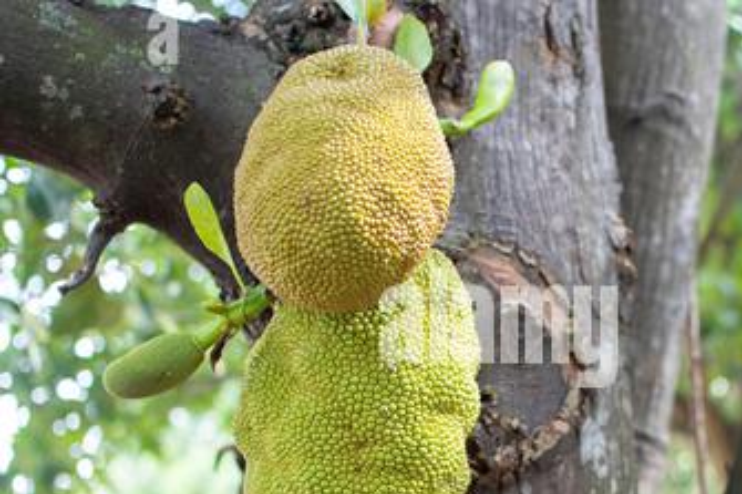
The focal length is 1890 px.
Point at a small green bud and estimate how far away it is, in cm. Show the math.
Pixel: (153, 366)
Edges: (105, 386), (202, 342)
Apparent size = √((202 - 105)² + (386 - 342)²) = 107 px
True size ≈ 9.2 cm
Distance = focal length × true size / apparent size = 1890 × 9.2 / 107 = 162.5 cm
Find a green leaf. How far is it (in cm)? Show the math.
Pixel: (207, 224)
Edges: (189, 184), (240, 284)
Apparent size = √((240 - 189)² + (284 - 184)²) = 112 px
True size ≈ 9.9 cm
Distance = focal length × true size / apparent size = 1890 × 9.9 / 112 = 167.1 cm
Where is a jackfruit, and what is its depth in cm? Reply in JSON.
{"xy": [362, 426], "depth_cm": 159.5}
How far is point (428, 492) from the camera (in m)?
1.639
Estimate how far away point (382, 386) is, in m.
1.606
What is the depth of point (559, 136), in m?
2.051
